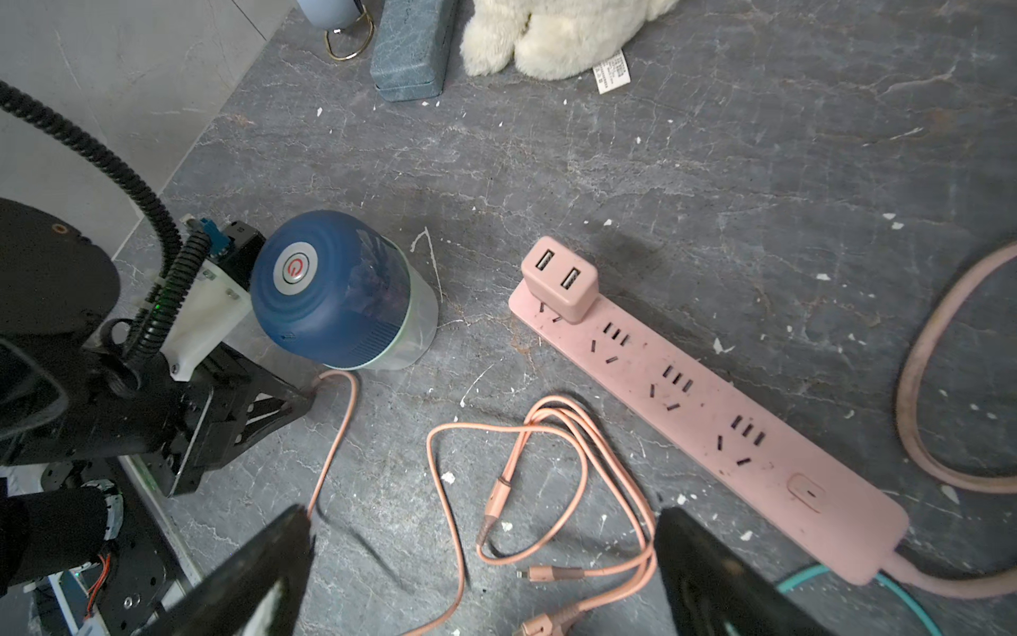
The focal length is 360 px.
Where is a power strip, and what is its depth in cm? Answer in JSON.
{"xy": [824, 506], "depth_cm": 18.3}
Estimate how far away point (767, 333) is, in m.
0.233
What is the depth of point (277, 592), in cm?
6.7
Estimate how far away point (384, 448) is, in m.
0.280
